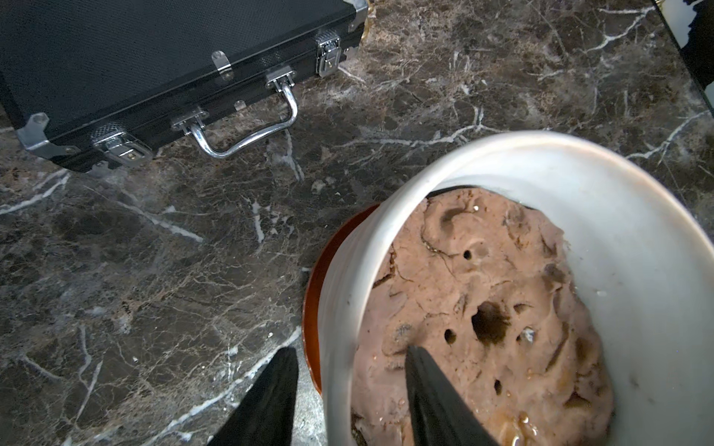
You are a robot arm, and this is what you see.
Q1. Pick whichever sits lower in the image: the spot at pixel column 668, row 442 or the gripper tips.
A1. the spot at pixel column 668, row 442

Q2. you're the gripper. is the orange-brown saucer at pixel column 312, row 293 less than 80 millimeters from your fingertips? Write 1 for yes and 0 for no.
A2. 0

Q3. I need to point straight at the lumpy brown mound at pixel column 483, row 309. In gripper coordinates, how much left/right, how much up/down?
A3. right 87 millimeters, down 36 millimeters

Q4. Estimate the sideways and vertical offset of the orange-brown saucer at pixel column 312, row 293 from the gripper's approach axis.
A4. left 35 millimeters, down 72 millimeters

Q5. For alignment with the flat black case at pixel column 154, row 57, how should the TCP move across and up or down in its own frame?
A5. left 157 millimeters, up 104 millimeters

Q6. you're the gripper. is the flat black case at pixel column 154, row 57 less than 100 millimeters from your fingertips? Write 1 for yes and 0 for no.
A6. 0

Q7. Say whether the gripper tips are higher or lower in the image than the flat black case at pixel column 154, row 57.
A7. lower

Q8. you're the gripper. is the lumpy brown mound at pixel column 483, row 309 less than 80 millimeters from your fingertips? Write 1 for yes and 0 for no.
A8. 0

